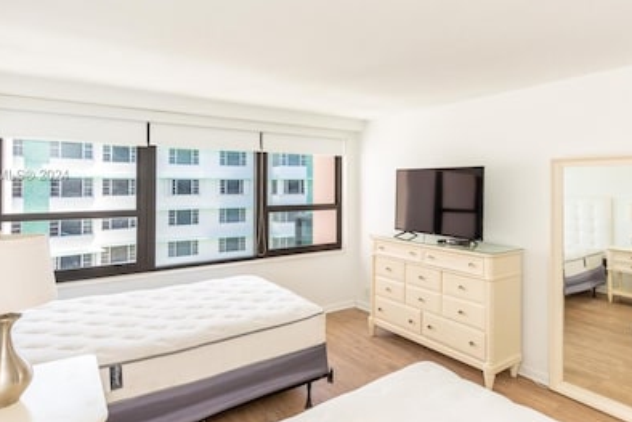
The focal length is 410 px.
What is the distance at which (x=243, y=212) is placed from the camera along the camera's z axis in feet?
15.5

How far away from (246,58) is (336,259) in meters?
3.02

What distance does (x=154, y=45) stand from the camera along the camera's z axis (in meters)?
2.53

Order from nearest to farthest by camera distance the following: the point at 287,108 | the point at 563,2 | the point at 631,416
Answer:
the point at 563,2, the point at 631,416, the point at 287,108

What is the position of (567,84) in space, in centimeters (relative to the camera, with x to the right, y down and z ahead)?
(191, -96, 278)

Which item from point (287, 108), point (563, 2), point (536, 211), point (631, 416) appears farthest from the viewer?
point (287, 108)

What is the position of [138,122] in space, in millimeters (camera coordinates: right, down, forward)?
(-1539, -816, 3927)

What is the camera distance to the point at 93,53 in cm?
278

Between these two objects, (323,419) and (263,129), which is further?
(263,129)

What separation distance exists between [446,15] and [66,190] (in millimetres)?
3566

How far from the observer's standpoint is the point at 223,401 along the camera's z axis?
275 centimetres

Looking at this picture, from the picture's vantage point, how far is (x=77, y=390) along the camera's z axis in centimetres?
192

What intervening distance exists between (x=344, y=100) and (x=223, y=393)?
2594 mm

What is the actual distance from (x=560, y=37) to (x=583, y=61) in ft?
1.79

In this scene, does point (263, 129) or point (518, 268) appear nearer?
point (518, 268)

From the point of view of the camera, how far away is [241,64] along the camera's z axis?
9.27ft

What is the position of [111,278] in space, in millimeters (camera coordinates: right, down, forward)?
(-1739, 562, 4018)

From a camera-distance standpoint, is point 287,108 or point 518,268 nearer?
point 518,268

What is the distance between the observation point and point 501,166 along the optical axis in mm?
3351

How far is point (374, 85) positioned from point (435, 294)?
73.0 inches

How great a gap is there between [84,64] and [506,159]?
329 centimetres

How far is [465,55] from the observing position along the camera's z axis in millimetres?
2375

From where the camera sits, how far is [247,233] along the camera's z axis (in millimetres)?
4742
